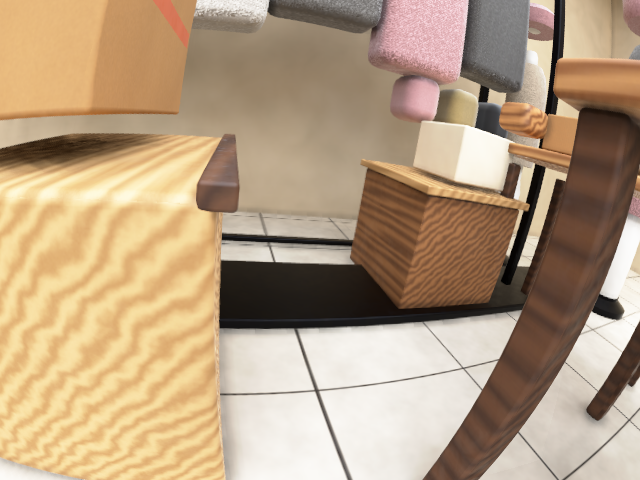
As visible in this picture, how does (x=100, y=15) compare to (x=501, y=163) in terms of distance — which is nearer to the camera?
(x=100, y=15)

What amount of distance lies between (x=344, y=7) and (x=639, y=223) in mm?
1954

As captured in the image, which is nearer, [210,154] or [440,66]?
[210,154]

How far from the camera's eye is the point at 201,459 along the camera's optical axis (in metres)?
0.41

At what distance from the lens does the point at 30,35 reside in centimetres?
21.2

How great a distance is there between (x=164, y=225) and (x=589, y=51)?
4514 mm

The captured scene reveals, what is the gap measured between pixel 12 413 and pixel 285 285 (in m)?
1.00

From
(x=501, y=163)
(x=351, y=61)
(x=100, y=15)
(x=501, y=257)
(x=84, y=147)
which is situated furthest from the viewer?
(x=351, y=61)

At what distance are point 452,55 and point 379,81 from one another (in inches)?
37.59

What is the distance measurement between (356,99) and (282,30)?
27.38 inches

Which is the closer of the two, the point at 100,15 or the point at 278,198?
the point at 100,15

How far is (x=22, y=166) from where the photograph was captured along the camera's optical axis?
12.56 inches

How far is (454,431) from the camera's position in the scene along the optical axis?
0.68 m

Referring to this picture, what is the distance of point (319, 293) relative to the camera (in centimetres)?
121.1

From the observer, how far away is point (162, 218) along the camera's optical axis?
0.28 m

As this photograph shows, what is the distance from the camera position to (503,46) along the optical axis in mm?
1246

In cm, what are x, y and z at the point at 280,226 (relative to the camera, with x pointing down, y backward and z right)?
(-8.4, -201.3, -24.6)

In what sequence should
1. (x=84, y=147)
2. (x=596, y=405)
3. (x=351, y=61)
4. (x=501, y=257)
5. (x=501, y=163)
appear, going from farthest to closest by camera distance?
1. (x=351, y=61)
2. (x=501, y=257)
3. (x=501, y=163)
4. (x=596, y=405)
5. (x=84, y=147)

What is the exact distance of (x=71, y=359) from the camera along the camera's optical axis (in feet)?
0.97

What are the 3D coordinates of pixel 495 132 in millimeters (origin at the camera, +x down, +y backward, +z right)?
(-551, -1436, 899)

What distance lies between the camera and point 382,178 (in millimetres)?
1365

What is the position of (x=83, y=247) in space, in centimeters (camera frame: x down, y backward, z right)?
(0.7, -26.1, -23.2)

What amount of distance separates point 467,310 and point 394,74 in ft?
5.61
